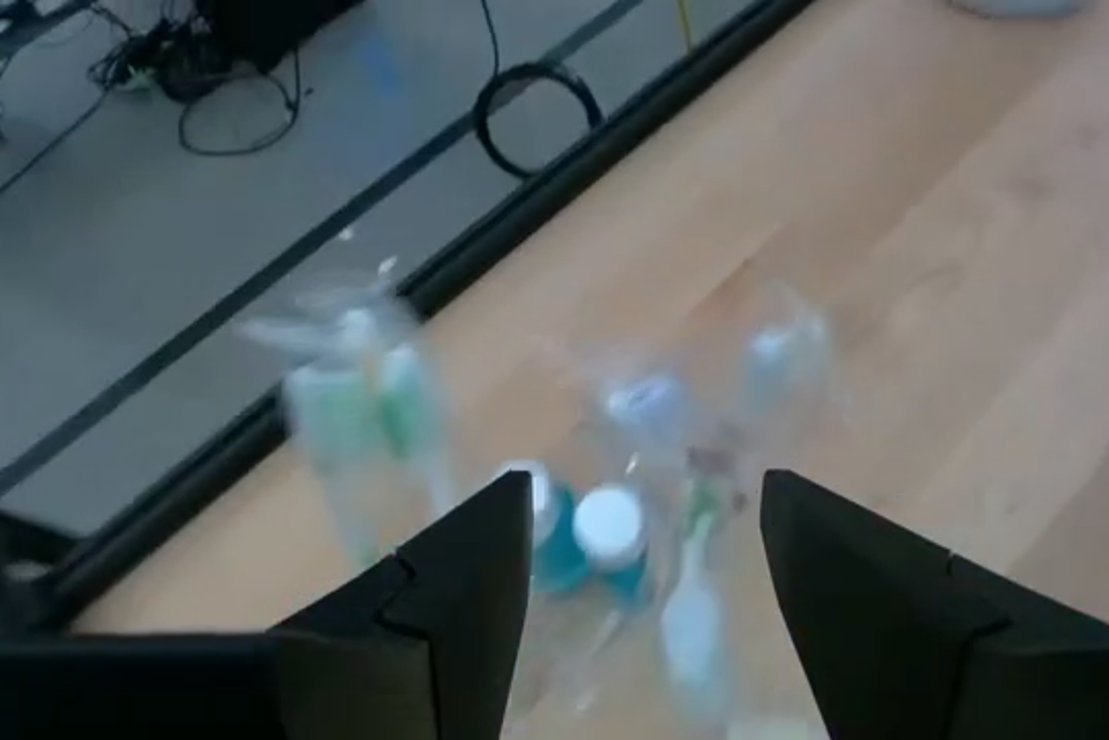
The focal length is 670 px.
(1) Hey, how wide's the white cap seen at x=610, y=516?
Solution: A gripper closing on the white cap seen at x=610, y=516 needs an opening of about 2.3 cm.
